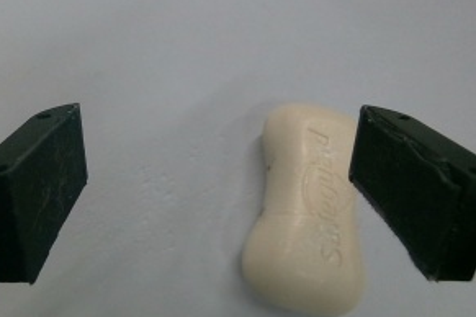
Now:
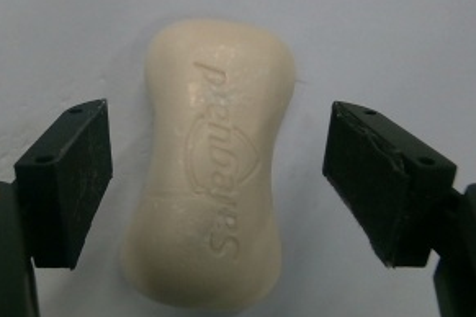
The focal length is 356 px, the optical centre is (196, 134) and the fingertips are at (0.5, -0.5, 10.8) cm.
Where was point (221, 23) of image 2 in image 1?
[320, 107]
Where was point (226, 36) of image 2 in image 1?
[327, 115]
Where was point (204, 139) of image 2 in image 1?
[315, 178]
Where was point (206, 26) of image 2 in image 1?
[312, 107]
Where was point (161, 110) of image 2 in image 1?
[281, 157]
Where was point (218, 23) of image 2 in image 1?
[318, 107]
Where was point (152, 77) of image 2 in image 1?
[272, 136]
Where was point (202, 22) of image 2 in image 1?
[307, 104]
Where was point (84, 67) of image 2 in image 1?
[209, 127]
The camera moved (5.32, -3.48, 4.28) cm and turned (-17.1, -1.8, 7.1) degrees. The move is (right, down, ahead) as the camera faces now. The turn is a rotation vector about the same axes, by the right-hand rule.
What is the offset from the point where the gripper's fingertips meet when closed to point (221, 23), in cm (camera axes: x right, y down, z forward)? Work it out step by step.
In image 1: (320, 107)
Lens distortion: small
Corrected for the turn = (320, 107) rotated by (17.1, 1.8, -7.1) degrees = (331, -24)
Shift in x = 331 − 221 = 110 px
Pixels from centre = 331 − 196 = 135 px
Depth = (focal length × move right − pixels from centre × move ahead) ÷ shift = (356 × 5.32 − 135 × 4.28) ÷ 110 = (1893.92 − 577.8) ÷ 110 = 1316.12 ÷ 110 = 12.0 cm
Right of the camera = (x − centre x) × depth ÷ focal length = (221 − 196) × 12.0 ÷ 356 = 0.8 cm
Down from the camera = (y − centre y) × depth ÷ focal length = (23 − 134) × 12.0 ÷ 356 = -3.7 cm
From the fingertips = (right, down, depth) − fingertips = (0.8, -3.7, 12.0) − (0.5, -0.5, 10.8) = (0.3, -3.2, 1.2) cm
Between the fingers? no
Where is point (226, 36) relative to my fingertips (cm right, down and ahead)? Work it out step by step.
In image 1: (327, 115)
Lens distortion: small
Corrected for the turn = (327, 115) rotated by (17.1, 1.8, -7.1) degrees = (339, -16)
Shift in x = 339 − 226 = 113 px
Pixels from centre = 339 − 196 = 143 px
Depth = (focal length × move right − pixels from centre × move ahead) ÷ shift = (356 × 5.32 − 143 × 4.28) ÷ 113 = (1893.92 − 612.04) ÷ 113 = 1281.88 ÷ 113 = 11.3 cm
Right of the camera = (x − centre x) × depth ÷ focal length = (226 − 196) × 11.3 ÷ 356 = 1.0 cm
Down from the camera = (y − centre y) × depth ÷ focal length = (36 − 134) × 11.3 ÷ 356 = -3.1 cm
From the fingertips = (right, down, depth) − fingertips = (1.0, -3.1, 11.3) − (0.5, -0.5, 10.8) = (0.5, -2.6, 0.5) cm
Between the fingers? no
